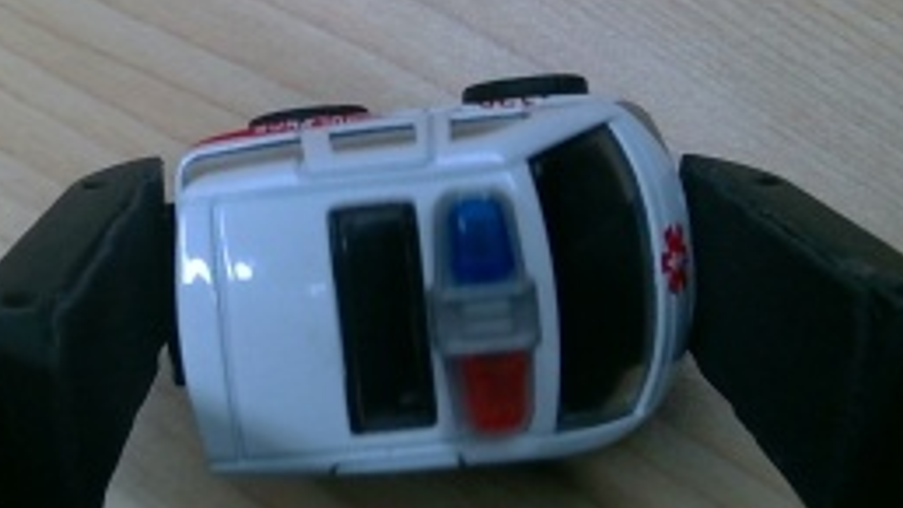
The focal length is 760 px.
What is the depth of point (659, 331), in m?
0.078
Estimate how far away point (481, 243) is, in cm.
7.7
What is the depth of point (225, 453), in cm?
8.5
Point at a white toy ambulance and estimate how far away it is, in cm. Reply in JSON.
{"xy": [439, 285], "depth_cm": 7.8}
